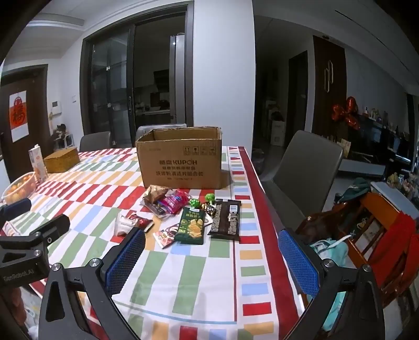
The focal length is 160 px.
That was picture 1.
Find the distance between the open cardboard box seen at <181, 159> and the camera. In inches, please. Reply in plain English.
The open cardboard box seen at <181, 159> has a depth from the camera of 16.3 inches.
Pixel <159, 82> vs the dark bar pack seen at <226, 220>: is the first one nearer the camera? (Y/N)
N
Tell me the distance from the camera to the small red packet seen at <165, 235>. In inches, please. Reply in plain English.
Along the camera's viewing axis, the small red packet seen at <165, 235> is 11.5 inches out.
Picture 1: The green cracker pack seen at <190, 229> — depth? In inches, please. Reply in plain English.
Measured from the camera, the green cracker pack seen at <190, 229> is 11.8 inches away.
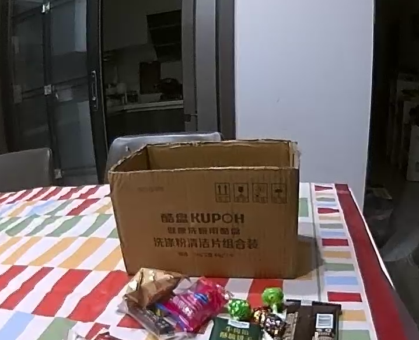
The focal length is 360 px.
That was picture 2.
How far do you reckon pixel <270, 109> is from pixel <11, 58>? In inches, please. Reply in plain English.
Pixel <11, 58> lies at a distance from pixel <270, 109> of about 64.6 inches.
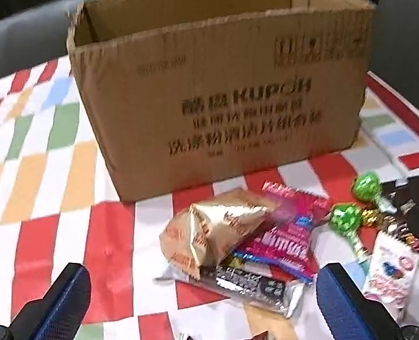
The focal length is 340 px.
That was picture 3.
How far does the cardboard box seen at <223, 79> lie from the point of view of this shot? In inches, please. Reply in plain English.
The cardboard box seen at <223, 79> sits 9.0 inches from the camera.
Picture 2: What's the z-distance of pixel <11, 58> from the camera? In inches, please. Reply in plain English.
The scene depth at pixel <11, 58> is 77.3 inches.
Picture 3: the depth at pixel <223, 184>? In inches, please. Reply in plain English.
Pixel <223, 184> lies at roughly 11.8 inches from the camera.
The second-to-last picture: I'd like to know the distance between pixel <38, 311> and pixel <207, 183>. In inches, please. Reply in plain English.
Measured in 3D, the distance from pixel <38, 311> to pixel <207, 183> is 10.8 inches.
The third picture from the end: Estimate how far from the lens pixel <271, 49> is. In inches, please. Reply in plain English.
Pixel <271, 49> lies at roughly 100.2 inches from the camera.
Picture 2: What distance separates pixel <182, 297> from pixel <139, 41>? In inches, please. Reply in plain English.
The segment joining pixel <182, 297> and pixel <139, 41> has a length of 153.3 inches.
